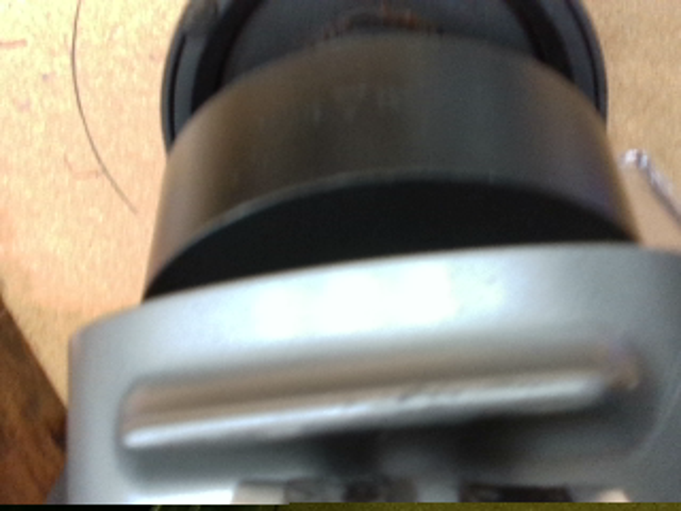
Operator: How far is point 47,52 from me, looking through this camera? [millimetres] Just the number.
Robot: 444
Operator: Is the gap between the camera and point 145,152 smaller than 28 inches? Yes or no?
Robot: Yes
